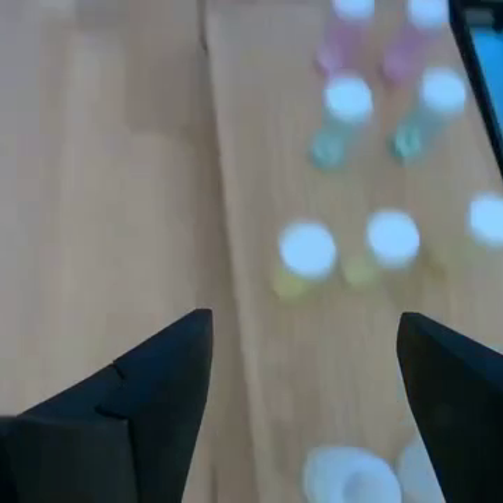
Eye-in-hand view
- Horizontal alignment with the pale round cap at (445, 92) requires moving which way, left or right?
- right
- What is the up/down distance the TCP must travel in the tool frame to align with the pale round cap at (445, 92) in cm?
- Looks like 5.5 centimeters up.
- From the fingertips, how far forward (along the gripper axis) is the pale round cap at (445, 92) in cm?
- The pale round cap at (445, 92): 18.2 centimeters.
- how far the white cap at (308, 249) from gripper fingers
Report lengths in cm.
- 11.3 centimeters away.
